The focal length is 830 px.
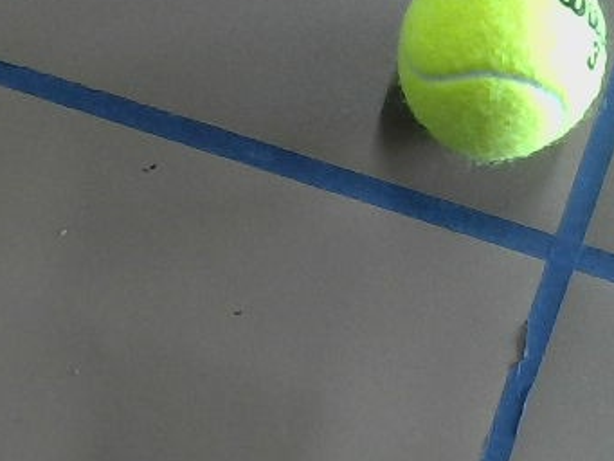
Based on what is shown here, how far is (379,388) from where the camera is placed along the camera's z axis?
0.313 m

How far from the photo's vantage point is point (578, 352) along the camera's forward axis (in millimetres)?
307

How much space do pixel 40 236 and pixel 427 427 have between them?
0.547ft

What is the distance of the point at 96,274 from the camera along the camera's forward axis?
32.5 cm

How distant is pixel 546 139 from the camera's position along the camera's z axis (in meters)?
0.271

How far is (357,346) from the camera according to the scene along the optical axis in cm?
31.5

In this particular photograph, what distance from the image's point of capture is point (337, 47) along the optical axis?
321mm

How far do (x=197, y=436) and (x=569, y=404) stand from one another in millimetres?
142

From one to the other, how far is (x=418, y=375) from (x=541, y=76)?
12.1cm

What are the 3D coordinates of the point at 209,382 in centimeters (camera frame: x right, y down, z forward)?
(-3.7, 5.9, 31.9)

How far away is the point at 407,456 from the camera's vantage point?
31.1 cm

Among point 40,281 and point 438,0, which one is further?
point 40,281

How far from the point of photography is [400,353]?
0.313 meters

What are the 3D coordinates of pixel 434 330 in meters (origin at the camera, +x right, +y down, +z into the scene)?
(0.048, 0.038, 0.312)

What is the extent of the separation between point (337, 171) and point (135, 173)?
7.8 cm

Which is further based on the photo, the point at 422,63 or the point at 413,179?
the point at 413,179

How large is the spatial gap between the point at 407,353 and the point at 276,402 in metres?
0.054

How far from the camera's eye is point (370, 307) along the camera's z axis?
0.315 m

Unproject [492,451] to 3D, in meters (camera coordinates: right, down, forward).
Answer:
(0.070, 0.083, 0.308)

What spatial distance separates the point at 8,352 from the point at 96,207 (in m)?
0.066

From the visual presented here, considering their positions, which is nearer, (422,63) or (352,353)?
(422,63)
